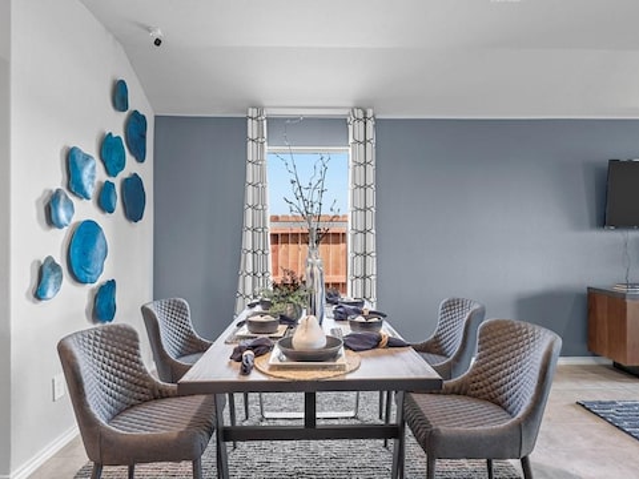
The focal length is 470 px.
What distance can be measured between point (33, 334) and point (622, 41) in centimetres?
438

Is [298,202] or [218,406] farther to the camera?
[298,202]

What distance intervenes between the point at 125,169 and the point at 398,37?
231 centimetres

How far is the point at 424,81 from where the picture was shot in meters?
4.00

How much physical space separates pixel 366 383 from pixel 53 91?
2.37 m

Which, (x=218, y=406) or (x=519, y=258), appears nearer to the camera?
(x=218, y=406)

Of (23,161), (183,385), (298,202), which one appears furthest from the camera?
(298,202)

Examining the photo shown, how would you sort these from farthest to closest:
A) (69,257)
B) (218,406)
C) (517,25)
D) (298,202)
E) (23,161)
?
1. (298,202)
2. (517,25)
3. (69,257)
4. (23,161)
5. (218,406)

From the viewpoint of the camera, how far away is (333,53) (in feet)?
12.0

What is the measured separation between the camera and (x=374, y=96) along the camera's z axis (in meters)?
4.16

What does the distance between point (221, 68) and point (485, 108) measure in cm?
239

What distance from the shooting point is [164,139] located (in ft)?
14.3

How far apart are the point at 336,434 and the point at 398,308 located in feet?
8.42

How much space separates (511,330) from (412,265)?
2.30 m

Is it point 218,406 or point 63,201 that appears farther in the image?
point 63,201

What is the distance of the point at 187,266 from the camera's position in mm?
4383

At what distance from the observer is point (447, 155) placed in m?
4.44

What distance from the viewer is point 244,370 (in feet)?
5.25

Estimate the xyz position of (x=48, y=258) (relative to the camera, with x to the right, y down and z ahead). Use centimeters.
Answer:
(-147, 11, 253)

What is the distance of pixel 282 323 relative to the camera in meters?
2.39

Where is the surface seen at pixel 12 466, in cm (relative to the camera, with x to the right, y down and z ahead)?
(-148, 110, 225)

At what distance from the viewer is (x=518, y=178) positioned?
14.5 ft

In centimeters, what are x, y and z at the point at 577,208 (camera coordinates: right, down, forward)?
(244, -30, 444)
